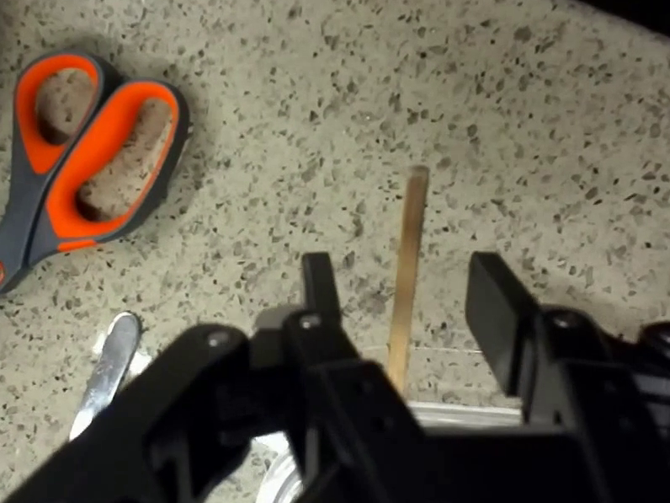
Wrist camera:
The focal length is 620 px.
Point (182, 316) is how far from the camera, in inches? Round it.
roughly 10 inches

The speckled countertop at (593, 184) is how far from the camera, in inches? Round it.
roughly 9 inches

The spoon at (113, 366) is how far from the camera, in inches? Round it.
roughly 10 inches

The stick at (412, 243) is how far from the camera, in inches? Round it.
roughly 10 inches

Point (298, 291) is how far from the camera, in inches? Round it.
roughly 10 inches

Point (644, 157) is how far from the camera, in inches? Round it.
roughly 9 inches

